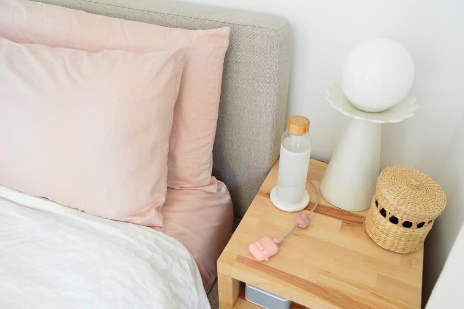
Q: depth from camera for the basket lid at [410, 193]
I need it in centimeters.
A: 103.3cm
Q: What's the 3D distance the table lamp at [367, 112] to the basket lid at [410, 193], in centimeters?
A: 19.2cm
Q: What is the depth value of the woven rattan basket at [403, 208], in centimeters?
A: 101.4cm
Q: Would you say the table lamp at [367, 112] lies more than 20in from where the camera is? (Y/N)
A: Y
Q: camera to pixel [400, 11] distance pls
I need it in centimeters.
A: 112.8cm
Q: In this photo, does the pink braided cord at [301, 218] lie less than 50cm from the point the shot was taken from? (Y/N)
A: N
